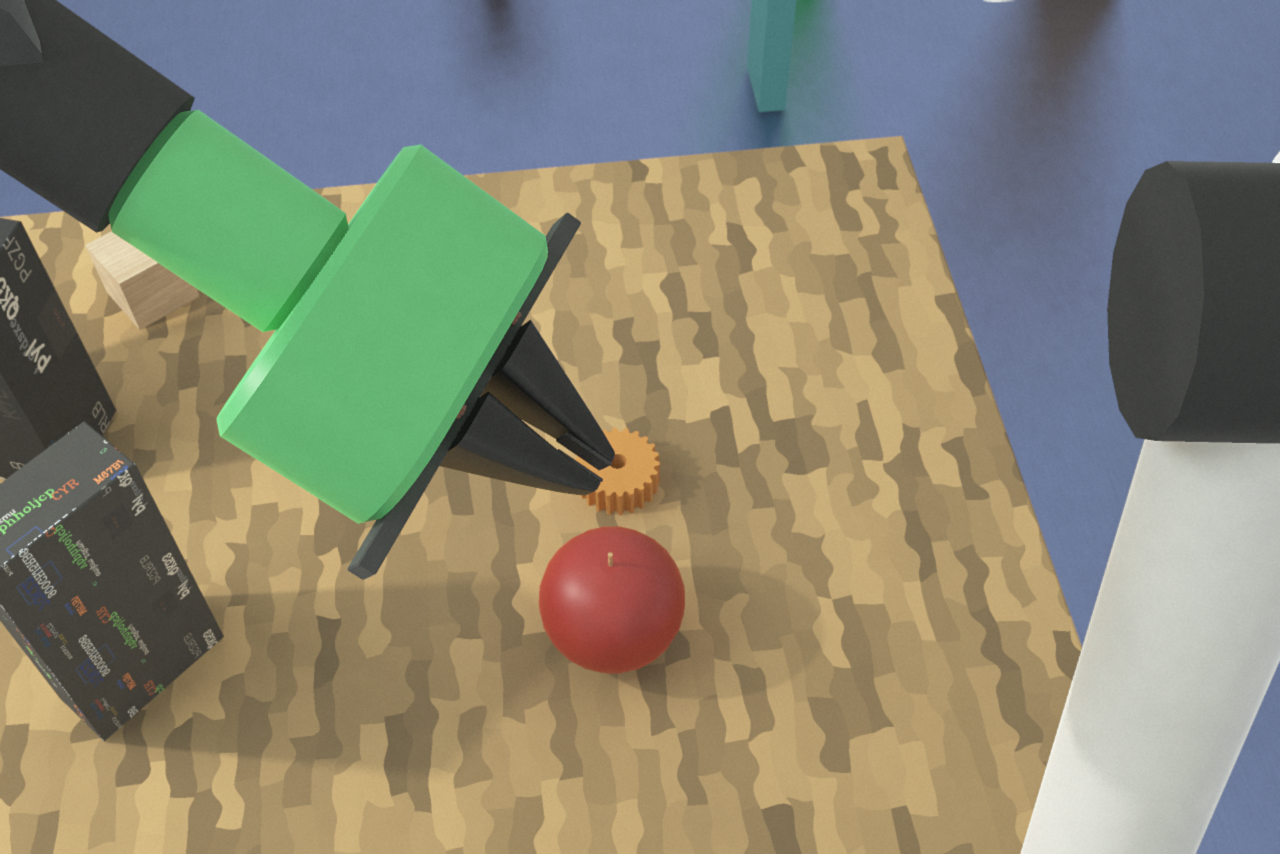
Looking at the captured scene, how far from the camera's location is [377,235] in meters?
0.386

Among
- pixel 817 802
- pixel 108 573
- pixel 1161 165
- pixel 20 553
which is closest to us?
pixel 1161 165

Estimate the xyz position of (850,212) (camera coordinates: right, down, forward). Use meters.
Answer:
(0.153, -0.156, 1.012)

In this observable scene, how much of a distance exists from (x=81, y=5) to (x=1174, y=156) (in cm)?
185.3

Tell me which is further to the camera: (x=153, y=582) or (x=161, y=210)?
(x=153, y=582)

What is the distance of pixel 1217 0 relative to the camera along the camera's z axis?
2.419 m

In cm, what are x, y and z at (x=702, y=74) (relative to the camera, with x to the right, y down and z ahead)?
(10.4, -58.4, 230.9)

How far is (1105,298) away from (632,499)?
136.3cm

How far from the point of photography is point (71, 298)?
966mm

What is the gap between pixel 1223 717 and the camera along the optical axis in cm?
42.2

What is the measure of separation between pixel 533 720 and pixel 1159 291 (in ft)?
1.651

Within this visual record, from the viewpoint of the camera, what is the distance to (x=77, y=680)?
0.721 metres

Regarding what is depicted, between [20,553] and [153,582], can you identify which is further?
[153,582]

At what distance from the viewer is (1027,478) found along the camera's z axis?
5.974 ft

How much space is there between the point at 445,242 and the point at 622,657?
39.8 centimetres

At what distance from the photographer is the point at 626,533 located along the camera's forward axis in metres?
0.768

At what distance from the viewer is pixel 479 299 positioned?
39.6cm
